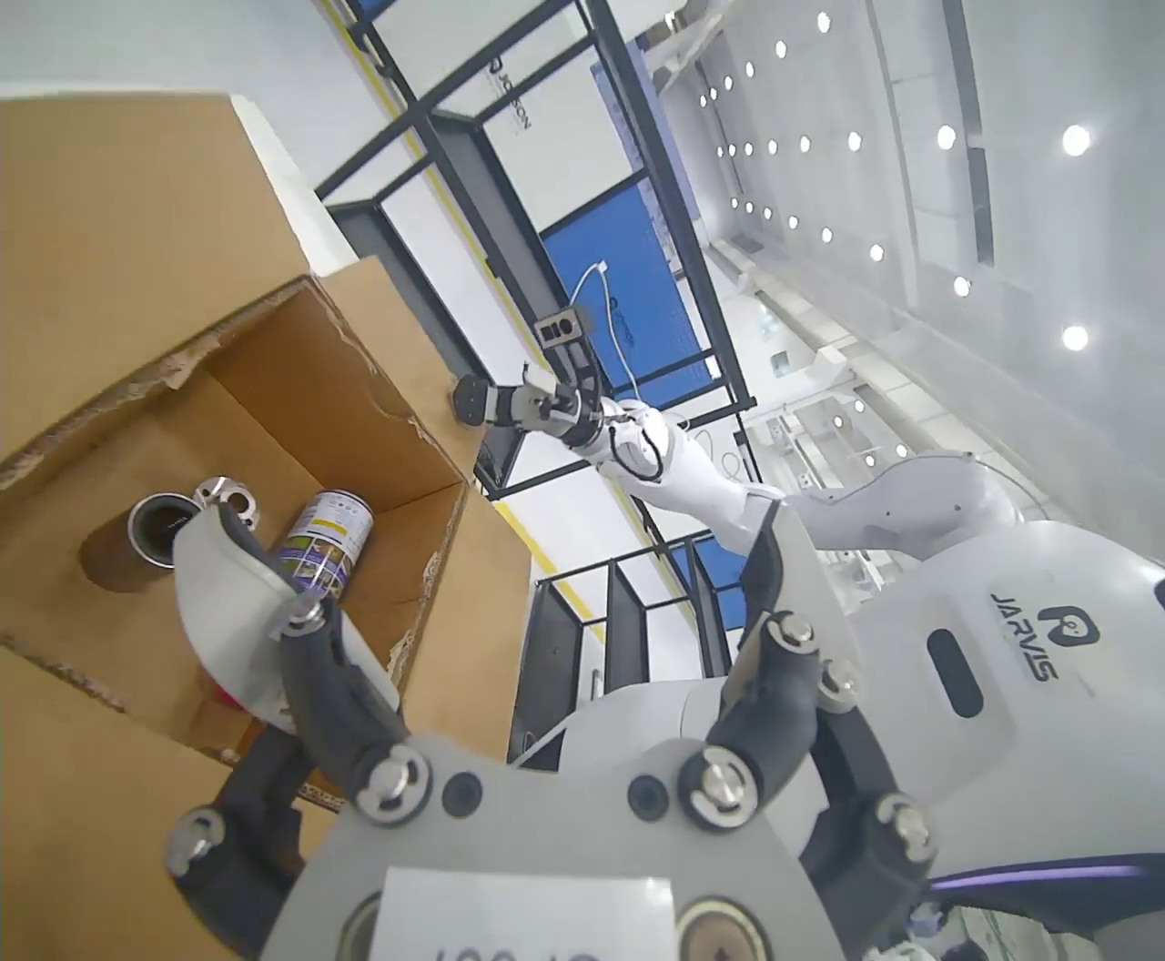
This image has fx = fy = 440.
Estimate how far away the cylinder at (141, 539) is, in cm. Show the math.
Real size ≈ 4.7 cm
Endpoints: (124, 511), (164, 575)
Apparent size = sqrt((164 - 124)^2 + (575 - 511)^2) = 75 px
Depth = focal length * real size / apparent size = 440 * 4.7 / 75 = 27.6 cm
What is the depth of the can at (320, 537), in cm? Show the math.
Real size ≈ 6.3 cm
Endpoints: (295, 524), (358, 556)
Apparent size = sqrt((358 - 295)^2 + (556 - 524)^2) = 71 px
Depth = focal length * real size / apparent size = 440 * 6.3 / 71 = 39.0 cm
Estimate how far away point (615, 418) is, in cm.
52.2
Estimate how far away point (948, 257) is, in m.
3.810
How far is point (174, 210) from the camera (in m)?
0.219
